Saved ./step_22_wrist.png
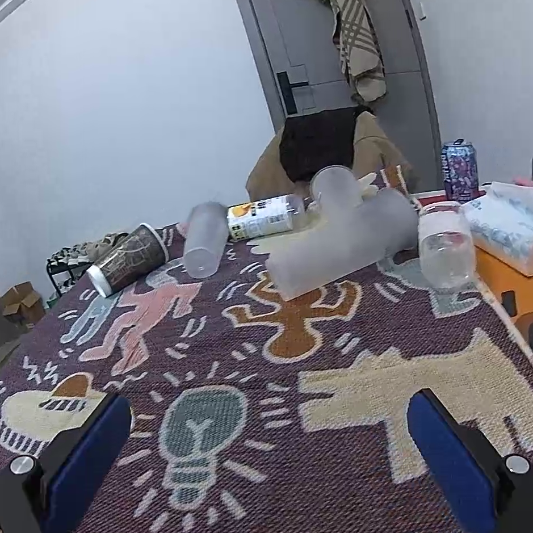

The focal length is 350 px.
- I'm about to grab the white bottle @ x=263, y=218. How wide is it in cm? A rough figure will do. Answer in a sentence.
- In reality, the white bottle @ x=263, y=218 is 6 centimetres wide.
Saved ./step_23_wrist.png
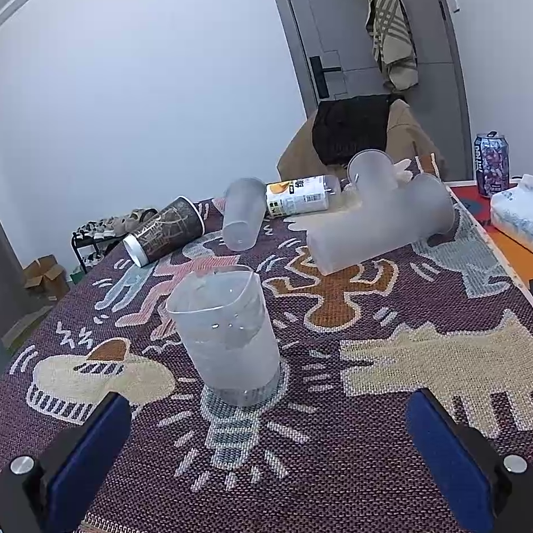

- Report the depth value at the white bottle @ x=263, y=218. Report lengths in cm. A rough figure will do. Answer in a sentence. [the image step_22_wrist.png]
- The camera sees the white bottle @ x=263, y=218 at a depth of 59 centimetres.
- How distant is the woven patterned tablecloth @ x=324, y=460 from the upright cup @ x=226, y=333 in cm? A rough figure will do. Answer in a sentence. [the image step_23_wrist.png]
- The woven patterned tablecloth @ x=324, y=460 lies at a distance from the upright cup @ x=226, y=333 of about 11 centimetres.
